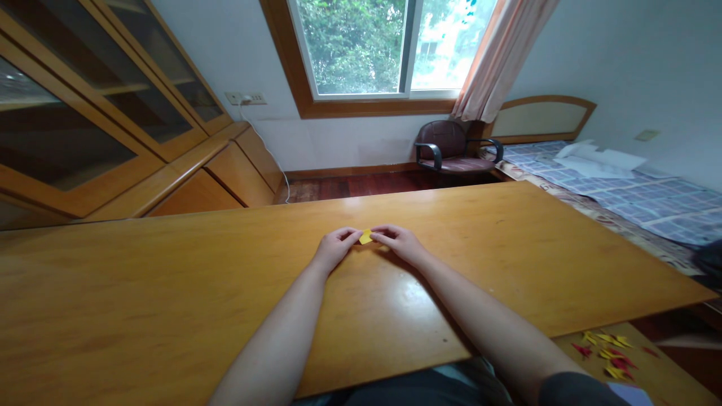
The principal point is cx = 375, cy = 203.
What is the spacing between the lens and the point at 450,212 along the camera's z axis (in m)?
0.541

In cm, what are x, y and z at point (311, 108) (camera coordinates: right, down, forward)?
(-49.0, -96.6, 135.5)

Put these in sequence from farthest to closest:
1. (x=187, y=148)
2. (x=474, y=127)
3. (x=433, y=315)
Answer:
(x=474, y=127)
(x=187, y=148)
(x=433, y=315)

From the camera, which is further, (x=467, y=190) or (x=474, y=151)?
(x=474, y=151)

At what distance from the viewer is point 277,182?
5.412 feet

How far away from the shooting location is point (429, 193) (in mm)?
619

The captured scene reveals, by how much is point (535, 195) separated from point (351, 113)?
1.475 m

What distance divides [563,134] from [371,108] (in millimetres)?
1877

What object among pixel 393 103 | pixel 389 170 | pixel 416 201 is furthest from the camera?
pixel 389 170

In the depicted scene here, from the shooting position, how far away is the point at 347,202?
57.8 centimetres

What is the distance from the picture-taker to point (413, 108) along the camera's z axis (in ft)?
4.833

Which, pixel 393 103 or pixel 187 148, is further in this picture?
pixel 393 103

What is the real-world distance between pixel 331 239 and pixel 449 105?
180.1cm

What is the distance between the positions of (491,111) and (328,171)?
1.604 metres

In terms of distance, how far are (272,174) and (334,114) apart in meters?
0.868

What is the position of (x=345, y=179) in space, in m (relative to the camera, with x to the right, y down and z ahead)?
(-0.325, -0.329, 1.899)

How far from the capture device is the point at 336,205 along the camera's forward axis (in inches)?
22.56

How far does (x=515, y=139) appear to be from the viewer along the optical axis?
64.42 inches

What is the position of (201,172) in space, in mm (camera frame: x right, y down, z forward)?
(-809, -185, 820)

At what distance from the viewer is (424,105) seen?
4.785 ft

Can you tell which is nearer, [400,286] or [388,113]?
[400,286]

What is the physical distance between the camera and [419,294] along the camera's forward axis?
1.157 ft

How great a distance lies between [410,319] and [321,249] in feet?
0.764
